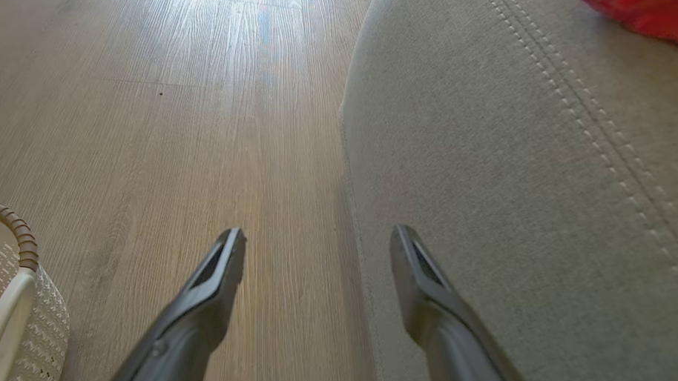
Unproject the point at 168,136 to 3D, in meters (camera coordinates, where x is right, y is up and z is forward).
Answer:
(-0.250, 0.078, 0.518)

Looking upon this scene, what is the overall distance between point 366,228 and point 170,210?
27.1 cm

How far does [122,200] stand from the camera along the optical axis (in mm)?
446

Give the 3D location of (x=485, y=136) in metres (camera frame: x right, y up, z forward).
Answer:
(0.073, 0.027, 0.187)

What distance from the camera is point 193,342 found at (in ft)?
0.246

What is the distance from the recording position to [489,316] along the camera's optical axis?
16.9 cm

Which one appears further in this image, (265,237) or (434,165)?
(265,237)

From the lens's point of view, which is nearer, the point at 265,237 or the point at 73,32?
the point at 265,237

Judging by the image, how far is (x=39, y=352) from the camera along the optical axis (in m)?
0.271

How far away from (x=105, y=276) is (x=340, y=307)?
26.5 centimetres

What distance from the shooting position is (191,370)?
0.072 metres

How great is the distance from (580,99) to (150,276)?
0.417 m

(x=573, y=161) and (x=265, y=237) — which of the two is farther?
(x=265, y=237)

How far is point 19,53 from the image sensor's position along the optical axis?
55.9 cm

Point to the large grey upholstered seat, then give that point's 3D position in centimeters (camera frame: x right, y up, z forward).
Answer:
[544,207], at (8.3, -0.7, 15.4)

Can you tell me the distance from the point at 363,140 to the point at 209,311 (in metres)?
0.263

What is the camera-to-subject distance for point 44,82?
53.4cm

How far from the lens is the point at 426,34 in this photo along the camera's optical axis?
0.802 feet
